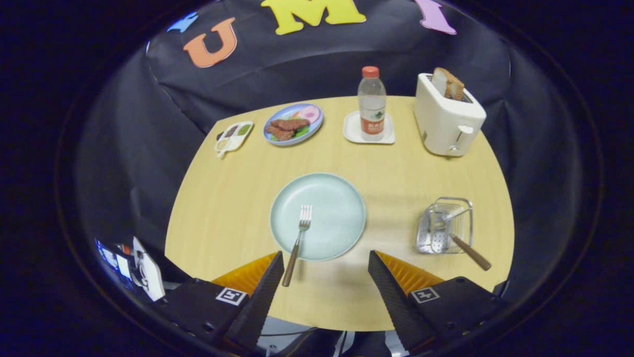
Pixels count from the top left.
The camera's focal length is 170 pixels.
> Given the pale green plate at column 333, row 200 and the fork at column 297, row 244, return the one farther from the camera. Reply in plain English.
Between the pale green plate at column 333, row 200 and the fork at column 297, row 244, the object deeper in the scene is the pale green plate.
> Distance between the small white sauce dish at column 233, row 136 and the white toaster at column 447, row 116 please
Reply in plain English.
The Euclidean distance from the small white sauce dish at column 233, row 136 to the white toaster at column 447, row 116 measures 65.9 cm.
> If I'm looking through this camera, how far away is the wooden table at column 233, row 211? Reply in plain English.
The estimated depth of the wooden table at column 233, row 211 from the camera is 40.1 cm.
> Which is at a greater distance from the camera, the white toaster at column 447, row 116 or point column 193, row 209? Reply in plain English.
Between point column 193, row 209 and the white toaster at column 447, row 116, the one that lies farther from the camera is point column 193, row 209.
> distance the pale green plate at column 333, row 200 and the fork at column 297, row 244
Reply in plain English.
A straight line from the pale green plate at column 333, row 200 to the fork at column 297, row 244 would be 12.5 cm long.
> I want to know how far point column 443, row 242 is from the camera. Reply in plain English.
Measured from the camera, point column 443, row 242 is 22.8 cm away.
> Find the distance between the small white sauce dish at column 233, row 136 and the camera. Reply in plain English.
The depth at the small white sauce dish at column 233, row 136 is 56.5 cm.
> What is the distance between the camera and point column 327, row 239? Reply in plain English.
Seen from the camera, point column 327, row 239 lies at a depth of 30.2 cm.
